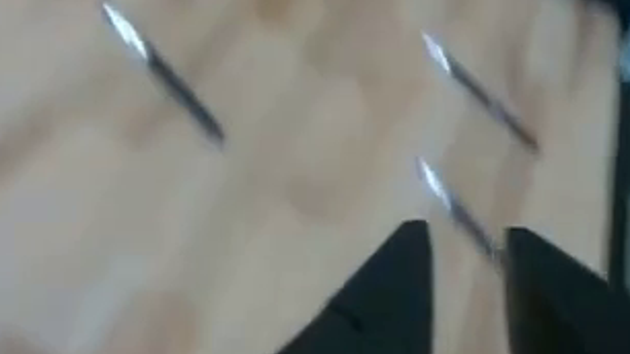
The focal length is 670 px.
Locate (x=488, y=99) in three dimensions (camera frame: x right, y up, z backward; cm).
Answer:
(14.6, 6.4, -54.1)

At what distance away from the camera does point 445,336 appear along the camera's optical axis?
40.2cm

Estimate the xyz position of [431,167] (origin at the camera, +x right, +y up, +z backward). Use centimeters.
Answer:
(8.5, 0.7, -47.9)

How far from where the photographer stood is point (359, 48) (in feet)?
1.755

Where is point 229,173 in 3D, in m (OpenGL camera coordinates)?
(-0.051, 0.002, -0.430)

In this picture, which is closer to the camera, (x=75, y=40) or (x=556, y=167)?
(x=75, y=40)

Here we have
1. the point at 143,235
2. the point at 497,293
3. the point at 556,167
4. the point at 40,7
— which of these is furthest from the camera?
the point at 556,167

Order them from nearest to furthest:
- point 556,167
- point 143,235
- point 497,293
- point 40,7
point 143,235, point 497,293, point 40,7, point 556,167

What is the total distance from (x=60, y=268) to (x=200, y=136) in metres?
0.118

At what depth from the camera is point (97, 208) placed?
0.394 metres

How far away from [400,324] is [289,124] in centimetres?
40.0

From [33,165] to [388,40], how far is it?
11.22 inches

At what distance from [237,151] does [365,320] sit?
0.375 meters

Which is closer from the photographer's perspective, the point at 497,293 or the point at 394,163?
the point at 497,293

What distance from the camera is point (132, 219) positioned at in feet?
1.295

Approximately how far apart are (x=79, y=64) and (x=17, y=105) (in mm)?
49

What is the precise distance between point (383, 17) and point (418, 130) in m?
0.125

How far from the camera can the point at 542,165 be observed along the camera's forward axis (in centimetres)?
51.3

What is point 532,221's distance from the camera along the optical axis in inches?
18.73

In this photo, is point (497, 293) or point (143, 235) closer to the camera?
point (143, 235)

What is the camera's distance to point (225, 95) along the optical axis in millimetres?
467

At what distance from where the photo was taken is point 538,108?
0.555m

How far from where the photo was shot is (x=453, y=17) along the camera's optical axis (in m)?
0.597
